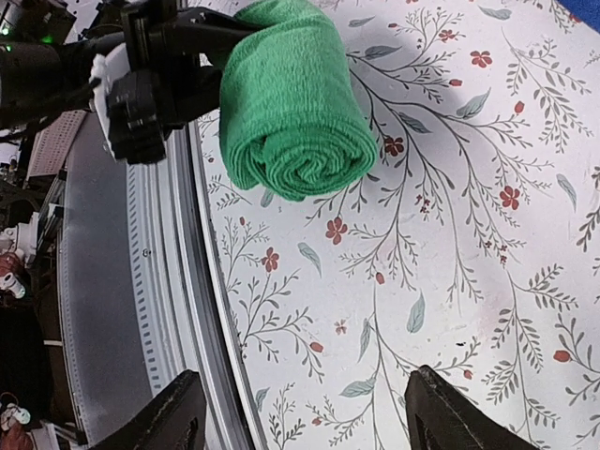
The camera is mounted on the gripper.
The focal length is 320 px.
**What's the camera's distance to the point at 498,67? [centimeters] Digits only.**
17.7

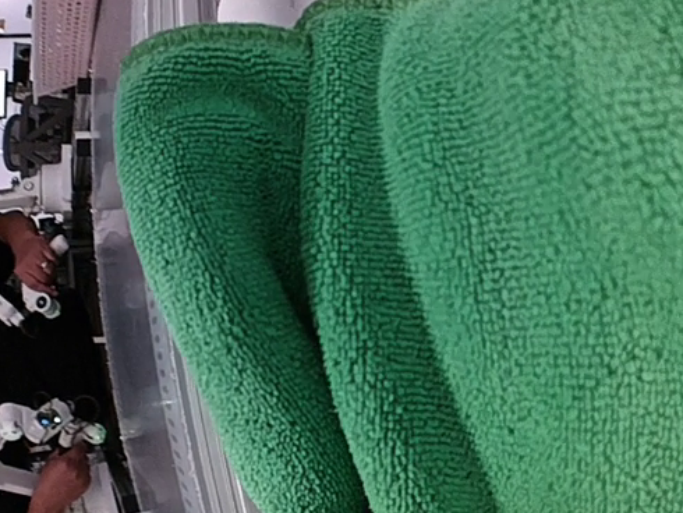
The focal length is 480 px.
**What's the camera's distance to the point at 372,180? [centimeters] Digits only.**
7.5

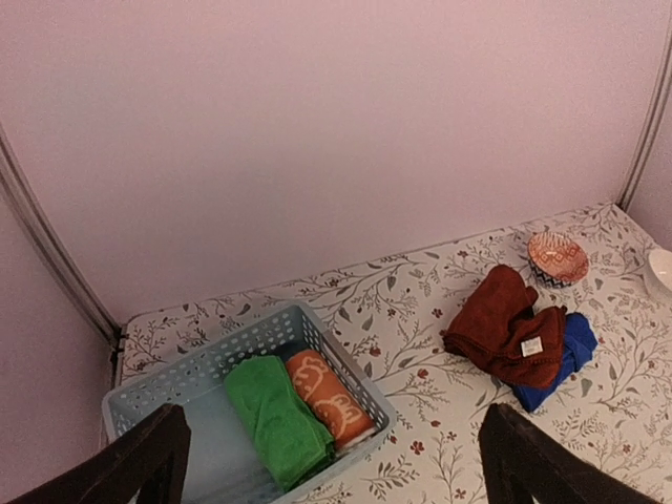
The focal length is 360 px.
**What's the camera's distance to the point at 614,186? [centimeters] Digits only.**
68.3

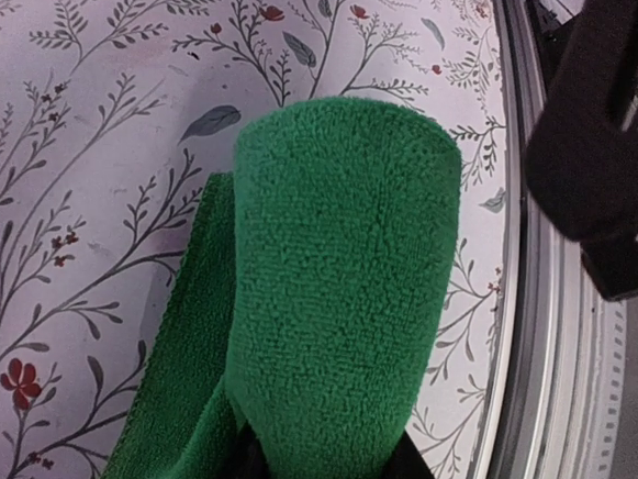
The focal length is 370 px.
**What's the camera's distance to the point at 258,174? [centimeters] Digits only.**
7.5

